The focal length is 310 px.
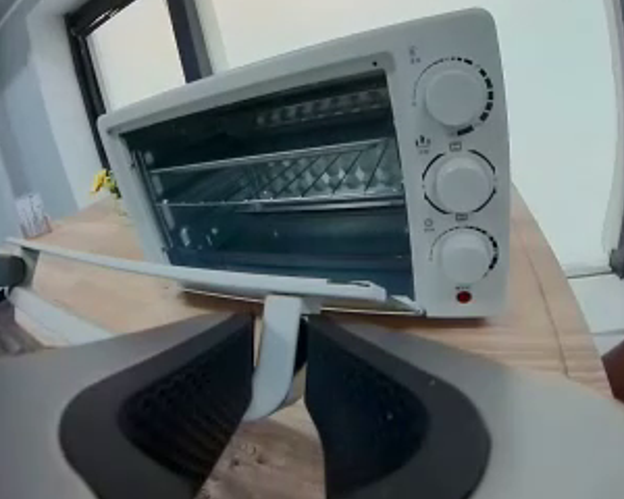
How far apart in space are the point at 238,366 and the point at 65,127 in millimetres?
1969

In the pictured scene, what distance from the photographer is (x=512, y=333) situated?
27.9cm

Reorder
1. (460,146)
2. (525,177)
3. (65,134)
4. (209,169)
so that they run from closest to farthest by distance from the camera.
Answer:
(460,146), (209,169), (525,177), (65,134)

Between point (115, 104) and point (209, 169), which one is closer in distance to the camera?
point (209, 169)

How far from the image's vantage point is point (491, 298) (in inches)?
10.33

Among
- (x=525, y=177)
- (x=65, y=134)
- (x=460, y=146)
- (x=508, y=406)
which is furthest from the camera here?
(x=65, y=134)

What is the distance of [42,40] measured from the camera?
3.630 feet

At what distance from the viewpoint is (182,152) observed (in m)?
0.329

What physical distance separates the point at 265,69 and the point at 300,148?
0.083 meters

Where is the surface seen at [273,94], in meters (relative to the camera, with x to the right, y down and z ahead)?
(-0.031, -0.128, 0.238)

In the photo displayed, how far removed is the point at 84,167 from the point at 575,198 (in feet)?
7.795

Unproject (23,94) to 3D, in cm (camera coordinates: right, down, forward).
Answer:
(-171.6, -80.5, 125.6)

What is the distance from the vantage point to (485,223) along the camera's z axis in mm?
227

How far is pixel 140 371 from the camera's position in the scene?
73 millimetres

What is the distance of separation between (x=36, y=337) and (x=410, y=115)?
574 millimetres

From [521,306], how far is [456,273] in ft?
0.397

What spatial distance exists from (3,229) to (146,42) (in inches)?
66.10

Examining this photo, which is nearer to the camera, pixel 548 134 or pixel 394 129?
pixel 394 129

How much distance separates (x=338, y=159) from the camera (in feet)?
0.915

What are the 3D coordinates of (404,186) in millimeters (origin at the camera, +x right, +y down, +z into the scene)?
(73, -48, 240)

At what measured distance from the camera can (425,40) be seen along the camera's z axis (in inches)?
6.68

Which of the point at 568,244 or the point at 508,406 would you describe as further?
the point at 568,244

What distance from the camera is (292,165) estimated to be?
0.964 feet
